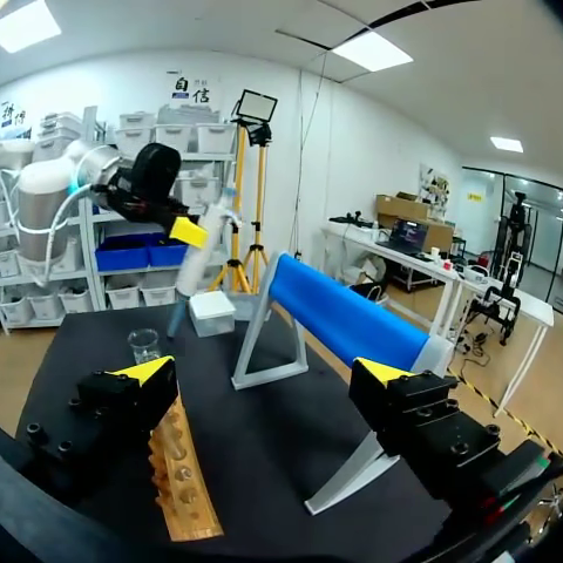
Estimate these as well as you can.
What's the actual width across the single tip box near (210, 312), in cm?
Something like 11.7 centimeters.
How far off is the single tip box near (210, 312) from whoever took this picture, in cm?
I'd estimate 60.5 centimeters.
